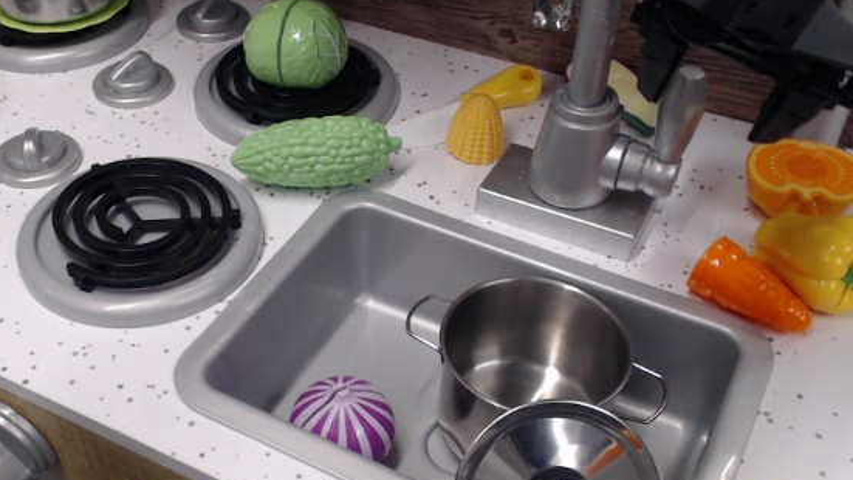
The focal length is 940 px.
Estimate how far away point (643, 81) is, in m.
0.439
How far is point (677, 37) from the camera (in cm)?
40.5
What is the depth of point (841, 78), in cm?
39.2
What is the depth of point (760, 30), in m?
0.381
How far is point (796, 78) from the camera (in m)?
0.404
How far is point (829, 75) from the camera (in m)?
0.393
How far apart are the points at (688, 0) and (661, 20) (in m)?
0.016
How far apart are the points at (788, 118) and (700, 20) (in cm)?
5.8
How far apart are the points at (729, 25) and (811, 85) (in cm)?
4.5
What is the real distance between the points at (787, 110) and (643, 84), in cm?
6.4
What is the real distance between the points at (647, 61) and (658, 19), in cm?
2.3
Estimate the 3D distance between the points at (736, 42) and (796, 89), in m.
0.032
